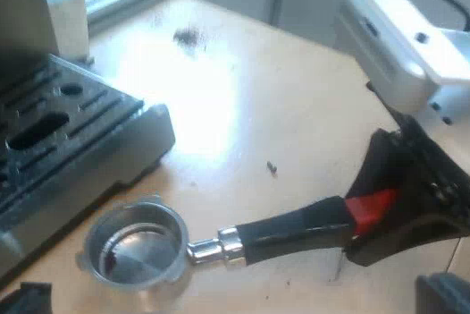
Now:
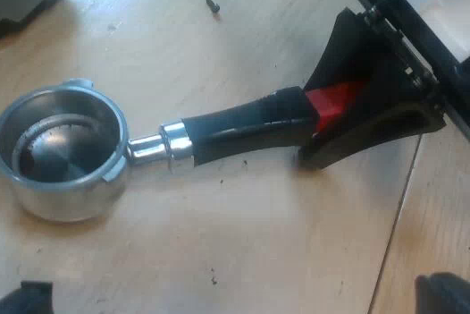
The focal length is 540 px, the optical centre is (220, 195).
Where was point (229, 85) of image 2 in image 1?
hidden
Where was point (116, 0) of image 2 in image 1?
[199, 165]
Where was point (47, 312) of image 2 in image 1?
on the gripper
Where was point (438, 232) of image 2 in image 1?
out of view
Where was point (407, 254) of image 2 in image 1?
out of view
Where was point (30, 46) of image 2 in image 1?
[135, 198]
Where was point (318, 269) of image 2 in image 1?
out of view
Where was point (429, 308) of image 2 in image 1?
on the gripper
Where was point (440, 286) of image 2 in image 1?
on the gripper
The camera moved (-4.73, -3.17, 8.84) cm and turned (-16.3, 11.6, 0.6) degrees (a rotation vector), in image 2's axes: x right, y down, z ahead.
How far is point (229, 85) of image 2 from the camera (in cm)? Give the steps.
Same point in image 1: hidden, so can't triangulate
Estimated depth ≈ 35.2 cm
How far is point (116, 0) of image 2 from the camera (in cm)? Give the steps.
Same point in image 1: (199, 165)
Lens distortion: small
Corrected for the turn = (199, 165) rotated by (16.3, -11.6, -0.6) degrees = (80, 1)
Shift in x = 80 − 116 = -36 px
Pixels from centre = 80 − 220 = -140 px
Depth = (focal length × move right − pixels from centre × move ahead) ÷ shift = (540 × (-4.73) − (-140) × 8.84) ÷ (-36) = (-2554.2 − (-1237.6)) ÷ (-36) = -1316.6 ÷ (-36) = 36.6 cm
